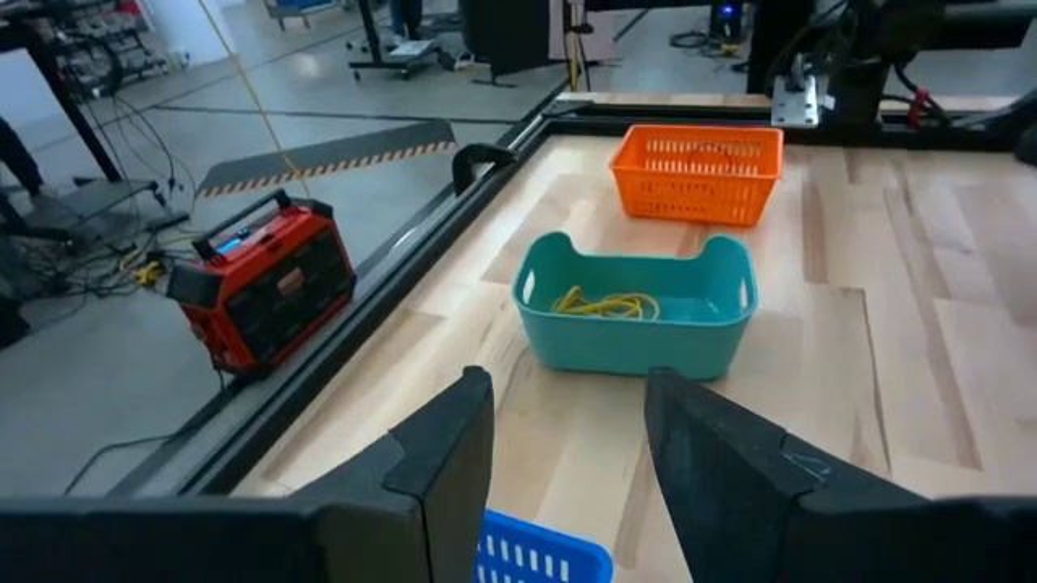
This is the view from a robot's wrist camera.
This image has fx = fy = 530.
Would a 0.2 m slot accommodate the orange basket at (689,178) widthwise?
A: No
B: Yes
Answer:
B
Tell me which of the orange basket at (689,178) and the smooth teal basket at (700,285) is more distant from the lens.
A: the orange basket
B: the smooth teal basket
Answer:
A
